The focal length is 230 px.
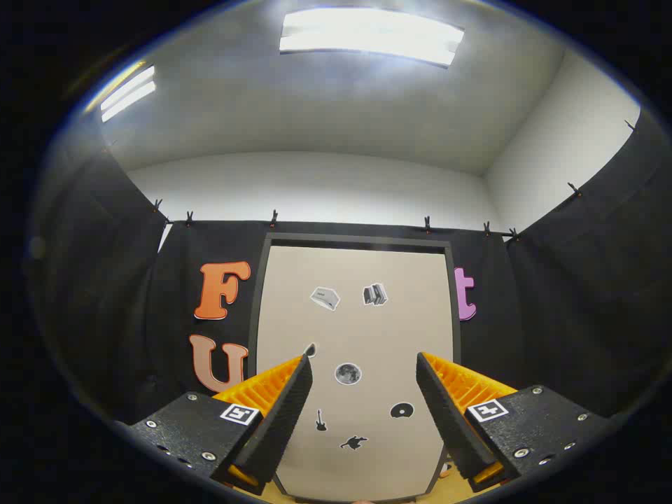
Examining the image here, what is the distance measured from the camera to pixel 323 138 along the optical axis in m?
1.59

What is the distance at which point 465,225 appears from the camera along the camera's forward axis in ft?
4.66

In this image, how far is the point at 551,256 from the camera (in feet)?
2.06

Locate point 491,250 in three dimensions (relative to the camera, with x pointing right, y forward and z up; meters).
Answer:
(0.798, 0.989, 0.019)

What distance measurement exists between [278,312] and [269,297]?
0.119ft

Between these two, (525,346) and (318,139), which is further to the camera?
(318,139)

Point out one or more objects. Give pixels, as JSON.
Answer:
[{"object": "wooden floor", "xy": [450, 489]}]

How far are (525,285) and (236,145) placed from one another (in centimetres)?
225.7

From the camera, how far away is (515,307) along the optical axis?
0.75m

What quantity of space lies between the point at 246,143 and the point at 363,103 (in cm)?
100.0

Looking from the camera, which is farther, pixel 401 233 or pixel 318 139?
pixel 318 139

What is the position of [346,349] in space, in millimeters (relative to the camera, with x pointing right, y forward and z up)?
(15, 371, -197)

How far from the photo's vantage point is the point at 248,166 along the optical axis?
64.70 inches

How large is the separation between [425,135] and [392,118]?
0.31m

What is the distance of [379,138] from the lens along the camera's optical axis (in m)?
1.55

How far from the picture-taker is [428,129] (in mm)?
1395

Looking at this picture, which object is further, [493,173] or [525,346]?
[493,173]

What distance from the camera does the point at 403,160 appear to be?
5.706 ft
